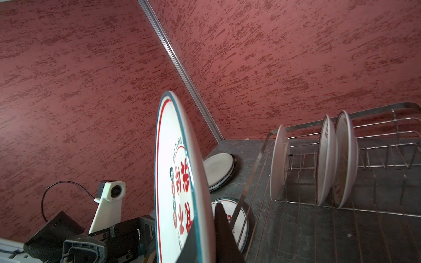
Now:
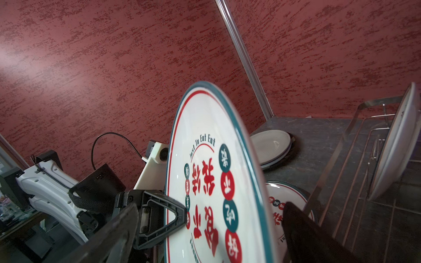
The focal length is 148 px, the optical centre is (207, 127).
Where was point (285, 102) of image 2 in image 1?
[230, 128]
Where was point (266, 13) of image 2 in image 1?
[206, 63]
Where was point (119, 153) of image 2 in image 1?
[67, 199]
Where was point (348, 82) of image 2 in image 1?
[265, 114]
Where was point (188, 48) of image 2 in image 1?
[141, 86]
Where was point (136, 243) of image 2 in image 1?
moved
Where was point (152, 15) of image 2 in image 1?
[103, 58]
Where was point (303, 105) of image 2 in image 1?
[242, 130]
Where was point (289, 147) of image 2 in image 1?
[232, 166]
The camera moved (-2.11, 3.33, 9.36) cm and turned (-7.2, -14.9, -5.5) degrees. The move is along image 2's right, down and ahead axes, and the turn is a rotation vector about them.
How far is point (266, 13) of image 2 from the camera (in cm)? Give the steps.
Match in image 1: (206, 63)
Lens distortion: small, but non-square pixels can throw off triangulation
Depth ≈ 56.6 cm
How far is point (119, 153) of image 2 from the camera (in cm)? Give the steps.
Match in image 1: (67, 199)
Lens distortion: small, but non-square pixels can throw off triangulation
Depth ≈ 64.4 cm
